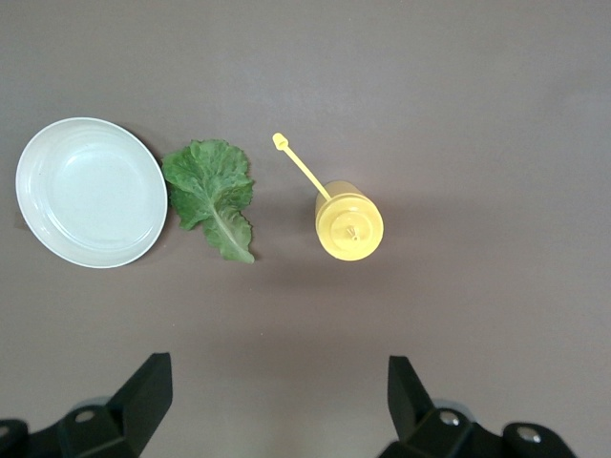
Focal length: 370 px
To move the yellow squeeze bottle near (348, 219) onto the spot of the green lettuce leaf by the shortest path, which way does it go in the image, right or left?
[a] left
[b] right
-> [a] left
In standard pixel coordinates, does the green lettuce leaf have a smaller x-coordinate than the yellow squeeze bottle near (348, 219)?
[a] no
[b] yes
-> [b] yes
